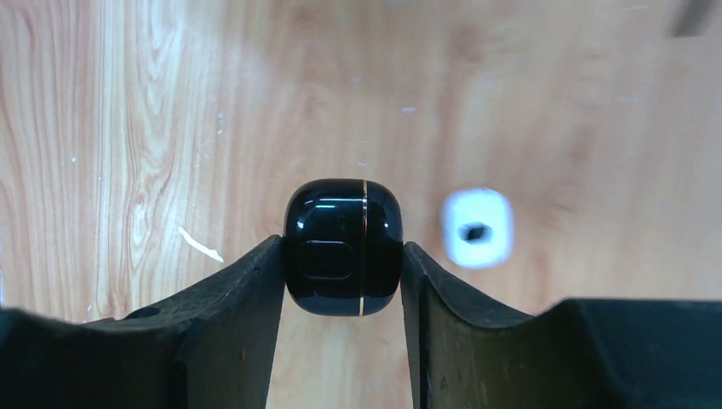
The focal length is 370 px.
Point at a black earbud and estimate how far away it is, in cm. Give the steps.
Pixel: (341, 230)
Endpoints: (343, 179), (343, 314)
Size in pixels = 314 - 179 = 135 px
True size ≈ 4.9 cm
Distance from the camera = focal length × true size / size in pixels = 370 × 4.9 / 135 = 13.4 cm
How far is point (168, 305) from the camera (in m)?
0.083
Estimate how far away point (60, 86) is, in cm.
20.4
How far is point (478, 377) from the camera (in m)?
0.061
